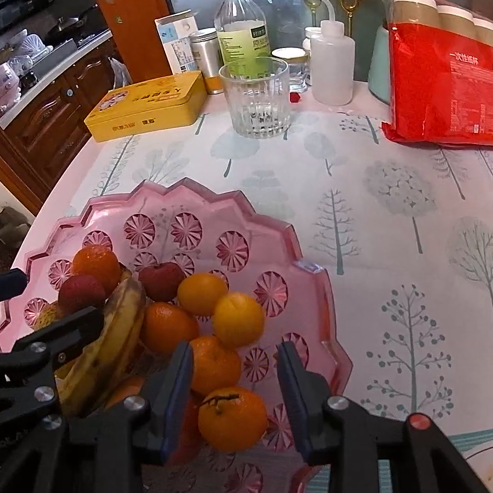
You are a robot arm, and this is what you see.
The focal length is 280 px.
how far and which way, in camera directions (left/right, up/down, forward/back), is the yellow box at (165, 102) from the small orange at (237, 315)? -> left 3.8 in, then up 10.4 in, then forward 6.3 in
Is the gripper opening of 0.5 in wide enough to fit around the small orange at (237, 315)? (yes/no) -> no
